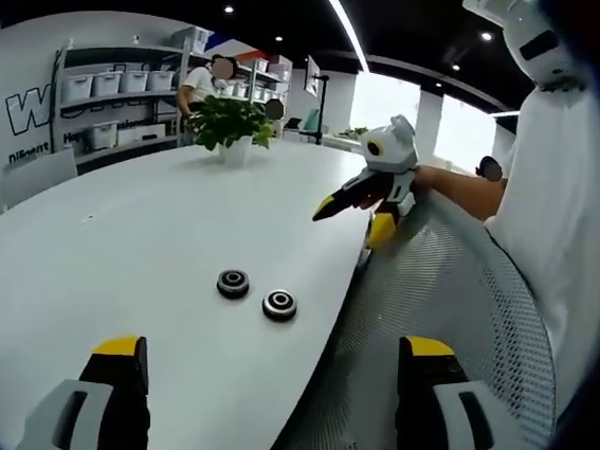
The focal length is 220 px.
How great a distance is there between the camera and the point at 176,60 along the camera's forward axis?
1.962 metres

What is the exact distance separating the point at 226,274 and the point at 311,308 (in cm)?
12.5

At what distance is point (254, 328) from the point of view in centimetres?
24.1

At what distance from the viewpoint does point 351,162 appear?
1.447 meters

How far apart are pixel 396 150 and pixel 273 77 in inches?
167.92

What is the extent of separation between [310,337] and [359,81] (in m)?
6.056

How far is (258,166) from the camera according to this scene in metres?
0.922

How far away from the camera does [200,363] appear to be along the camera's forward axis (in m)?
0.184

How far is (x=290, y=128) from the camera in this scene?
2.104 m

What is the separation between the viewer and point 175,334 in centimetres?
20.6

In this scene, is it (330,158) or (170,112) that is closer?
(330,158)

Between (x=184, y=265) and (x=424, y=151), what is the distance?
5.863m

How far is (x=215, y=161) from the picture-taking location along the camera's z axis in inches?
36.77

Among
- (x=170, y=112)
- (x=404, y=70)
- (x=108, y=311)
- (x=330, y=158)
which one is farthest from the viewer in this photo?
(x=404, y=70)

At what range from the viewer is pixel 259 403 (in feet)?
0.525

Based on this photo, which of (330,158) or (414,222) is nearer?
(414,222)

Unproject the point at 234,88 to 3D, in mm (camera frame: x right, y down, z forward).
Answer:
(-933, -2066, 2803)

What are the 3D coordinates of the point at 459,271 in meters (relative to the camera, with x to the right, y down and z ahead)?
(0.170, 0.045, 0.189)

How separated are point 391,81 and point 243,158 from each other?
5477 mm

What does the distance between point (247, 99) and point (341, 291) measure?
3.630 metres

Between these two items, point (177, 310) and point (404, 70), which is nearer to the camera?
point (177, 310)

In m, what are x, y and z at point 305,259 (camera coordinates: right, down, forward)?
(0.009, 0.060, 0.384)

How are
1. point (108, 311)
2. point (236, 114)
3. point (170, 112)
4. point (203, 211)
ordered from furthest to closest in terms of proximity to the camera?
point (170, 112) → point (236, 114) → point (203, 211) → point (108, 311)
